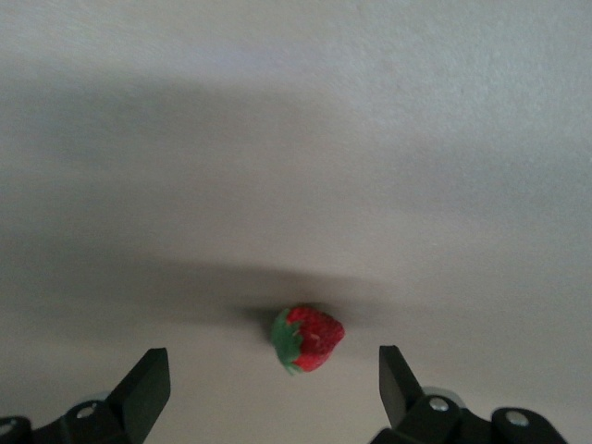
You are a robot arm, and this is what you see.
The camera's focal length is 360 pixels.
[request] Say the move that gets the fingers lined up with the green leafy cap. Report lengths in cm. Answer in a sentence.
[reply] The sideways and vertical offset from the gripper's axis to the green leafy cap is 0.5cm to the right and 0.1cm up.
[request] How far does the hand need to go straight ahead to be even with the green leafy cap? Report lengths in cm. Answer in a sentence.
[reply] In the gripper's forward direction, the gap from the tips to the green leafy cap measures 1.0cm.
